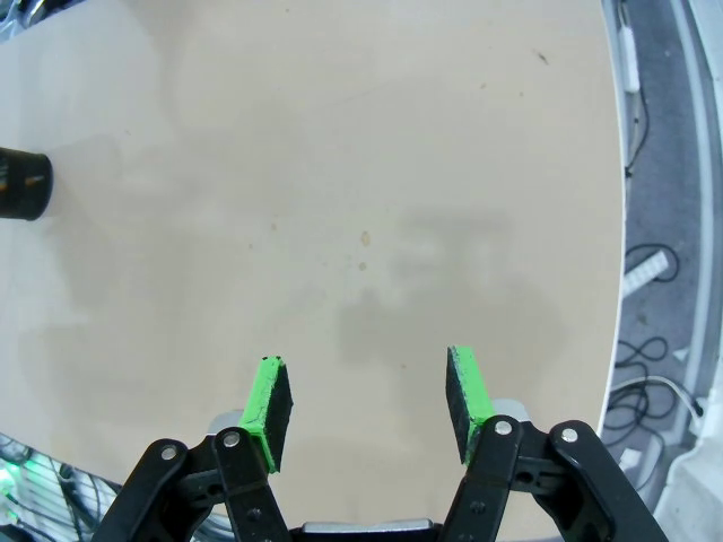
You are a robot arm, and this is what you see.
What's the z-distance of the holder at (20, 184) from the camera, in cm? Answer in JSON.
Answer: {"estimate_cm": 31.7}
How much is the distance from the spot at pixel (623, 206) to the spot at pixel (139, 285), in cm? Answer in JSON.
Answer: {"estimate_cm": 45.3}
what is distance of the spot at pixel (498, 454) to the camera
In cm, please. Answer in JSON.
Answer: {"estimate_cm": 8.4}
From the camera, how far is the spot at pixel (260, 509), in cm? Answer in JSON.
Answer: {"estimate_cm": 7.3}
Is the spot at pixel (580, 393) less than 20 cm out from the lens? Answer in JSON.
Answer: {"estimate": false}
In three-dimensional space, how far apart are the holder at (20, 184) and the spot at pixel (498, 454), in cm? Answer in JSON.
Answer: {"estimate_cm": 47.9}
